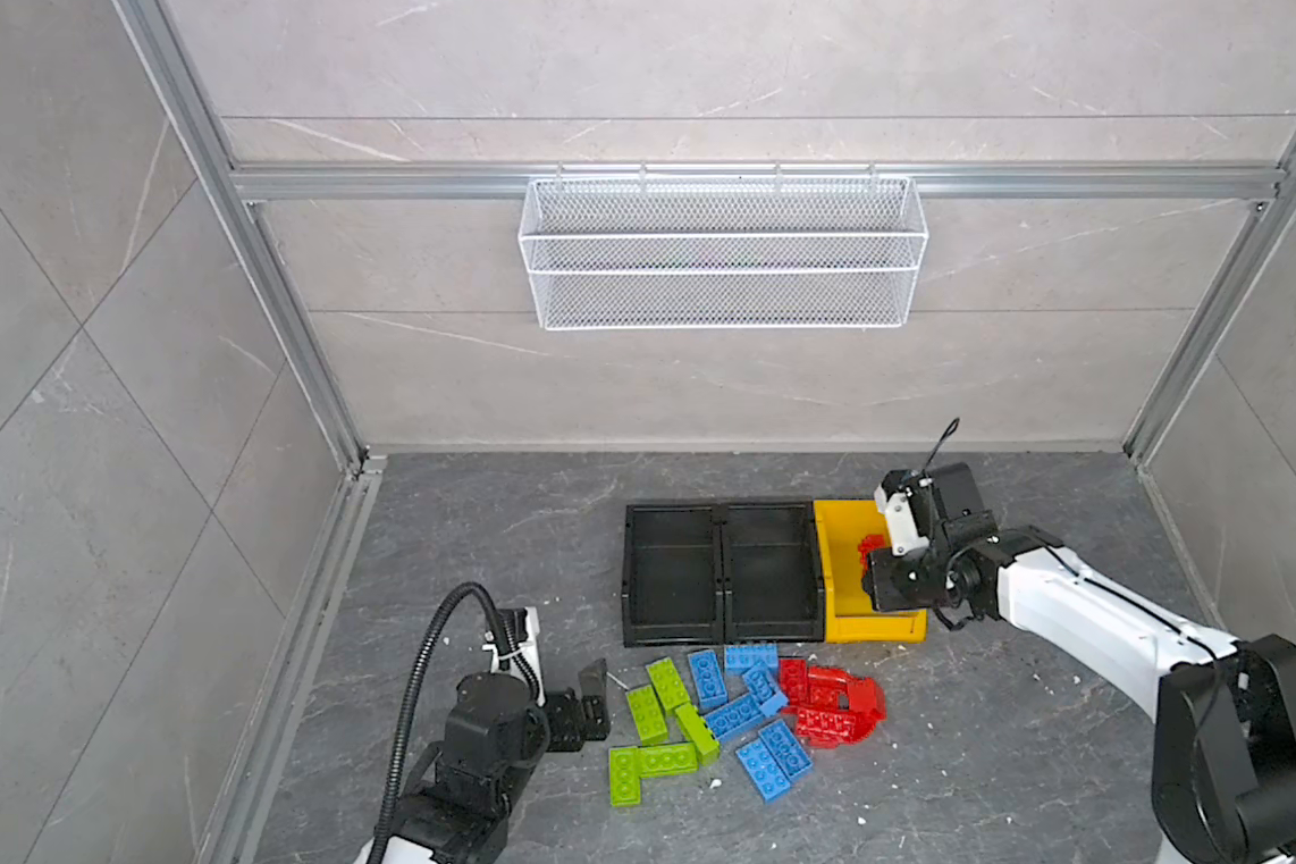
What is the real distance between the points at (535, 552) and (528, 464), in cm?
16.9
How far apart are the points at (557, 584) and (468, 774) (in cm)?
45.6
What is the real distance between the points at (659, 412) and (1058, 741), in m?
0.682
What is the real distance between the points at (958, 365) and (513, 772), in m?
0.818
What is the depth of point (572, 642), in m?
1.026
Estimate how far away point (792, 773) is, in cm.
89.2
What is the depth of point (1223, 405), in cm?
107.5
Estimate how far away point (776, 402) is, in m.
1.205
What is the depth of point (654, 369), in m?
1.165
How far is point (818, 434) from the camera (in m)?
1.258
